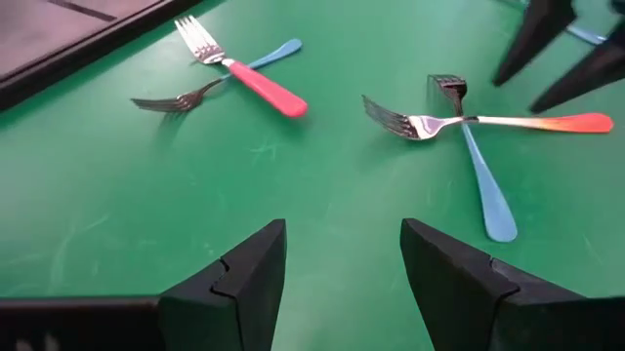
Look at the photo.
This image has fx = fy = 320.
Q: Report the horizontal and vertical correction that brings the gripper in line with the pink-red fork at pixel 256,83.
A: right: 6 cm and down: 4 cm
B: left: 6 cm and up: 4 cm
C: left: 6 cm and down: 4 cm
D: right: 6 cm and up: 4 cm
A: B: left: 6 cm and up: 4 cm
Q: For alignment with the orange fork at pixel 528,123, would you move the gripper left or right?
A: right
B: left
A: A: right
Q: Determine if the end effector, advanced 12 cm along its pointing direction, would still be short of the pink-red fork at pixel 256,83.
A: Yes
B: No
A: A: Yes
